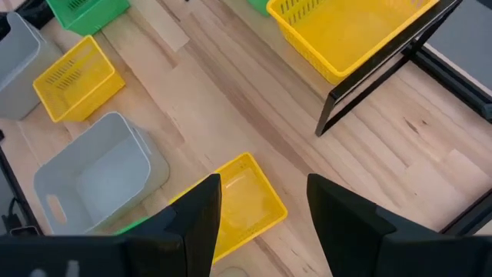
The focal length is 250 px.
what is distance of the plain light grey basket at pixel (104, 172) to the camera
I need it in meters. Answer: 0.485
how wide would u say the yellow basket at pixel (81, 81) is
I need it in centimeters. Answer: 15.7
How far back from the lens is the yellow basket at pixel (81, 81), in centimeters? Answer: 53.7
